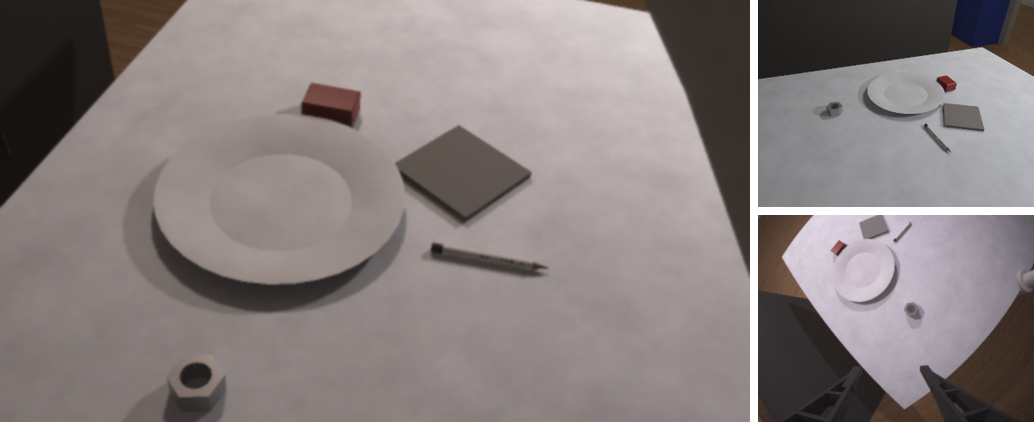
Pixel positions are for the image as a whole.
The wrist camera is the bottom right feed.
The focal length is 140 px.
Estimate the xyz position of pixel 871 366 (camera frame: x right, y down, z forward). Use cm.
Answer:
(-8.0, 16.5, 46.7)

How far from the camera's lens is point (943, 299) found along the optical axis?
429 mm

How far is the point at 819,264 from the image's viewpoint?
510mm

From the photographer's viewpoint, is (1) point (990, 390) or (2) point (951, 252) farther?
(1) point (990, 390)

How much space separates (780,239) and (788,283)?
3.270ft

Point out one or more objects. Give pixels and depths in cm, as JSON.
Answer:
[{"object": "pen", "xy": [902, 232], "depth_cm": 44.3}, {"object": "tile", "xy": [873, 227], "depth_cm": 46.1}, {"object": "plate", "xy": [863, 270], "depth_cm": 47.0}, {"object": "block", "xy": [838, 247], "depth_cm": 46.4}, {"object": "nut", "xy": [908, 305], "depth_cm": 42.8}]

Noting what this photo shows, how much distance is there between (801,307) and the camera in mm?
880

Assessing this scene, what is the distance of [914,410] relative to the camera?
3.846ft

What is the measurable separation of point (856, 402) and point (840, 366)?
0.244 m

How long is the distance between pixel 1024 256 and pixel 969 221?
261 millimetres

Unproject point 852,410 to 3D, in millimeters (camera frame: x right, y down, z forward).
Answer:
(-198, 451, 570)

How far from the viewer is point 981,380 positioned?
3.522 ft

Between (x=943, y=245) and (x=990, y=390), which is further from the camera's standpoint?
(x=990, y=390)

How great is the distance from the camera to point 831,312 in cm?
49.5

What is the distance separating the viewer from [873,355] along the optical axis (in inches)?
18.38

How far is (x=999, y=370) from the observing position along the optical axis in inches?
41.03

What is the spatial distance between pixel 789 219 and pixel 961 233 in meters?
2.711
